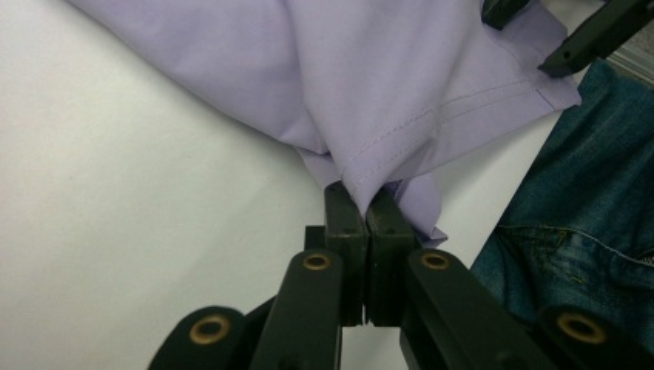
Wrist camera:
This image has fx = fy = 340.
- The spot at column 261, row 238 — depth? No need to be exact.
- About 14 cm.
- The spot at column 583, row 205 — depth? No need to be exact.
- About 23 cm.
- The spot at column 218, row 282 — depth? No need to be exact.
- About 13 cm.
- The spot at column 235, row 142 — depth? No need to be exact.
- About 15 cm.
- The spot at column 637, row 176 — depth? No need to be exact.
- About 24 cm.
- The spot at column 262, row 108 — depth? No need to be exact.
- About 13 cm.
